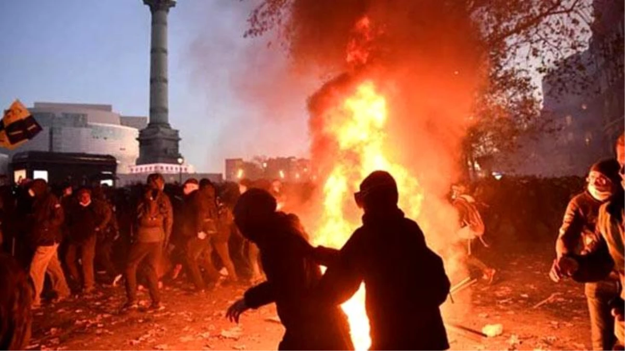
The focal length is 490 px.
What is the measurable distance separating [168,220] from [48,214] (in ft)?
6.24

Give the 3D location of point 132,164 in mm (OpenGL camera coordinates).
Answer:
(-27909, 1772, -75312)

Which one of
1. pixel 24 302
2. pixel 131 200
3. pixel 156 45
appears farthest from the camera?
pixel 156 45

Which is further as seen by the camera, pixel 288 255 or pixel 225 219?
pixel 225 219

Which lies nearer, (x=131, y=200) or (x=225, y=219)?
(x=225, y=219)

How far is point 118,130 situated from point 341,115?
73.1 meters

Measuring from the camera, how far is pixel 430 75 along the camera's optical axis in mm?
8109

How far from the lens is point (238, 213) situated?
3023mm

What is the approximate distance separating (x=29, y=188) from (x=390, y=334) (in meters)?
7.83

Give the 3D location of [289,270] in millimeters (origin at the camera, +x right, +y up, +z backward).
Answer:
(-137, -574, -2947)

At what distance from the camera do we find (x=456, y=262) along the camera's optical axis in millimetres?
9211

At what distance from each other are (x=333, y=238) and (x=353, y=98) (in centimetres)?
225

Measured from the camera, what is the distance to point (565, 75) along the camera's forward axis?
1359 centimetres

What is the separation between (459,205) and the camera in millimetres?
8703

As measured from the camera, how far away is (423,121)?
818 cm

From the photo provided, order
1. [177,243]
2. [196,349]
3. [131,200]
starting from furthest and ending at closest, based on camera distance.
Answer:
[131,200] → [177,243] → [196,349]

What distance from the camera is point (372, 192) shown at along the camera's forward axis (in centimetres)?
293

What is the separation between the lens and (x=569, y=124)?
65.7 m

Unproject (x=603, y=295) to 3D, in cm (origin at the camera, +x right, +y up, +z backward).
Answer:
(248, -102, -413)

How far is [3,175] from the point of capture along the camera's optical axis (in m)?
11.2

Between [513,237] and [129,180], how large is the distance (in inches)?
1363

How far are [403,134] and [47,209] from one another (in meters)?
5.85
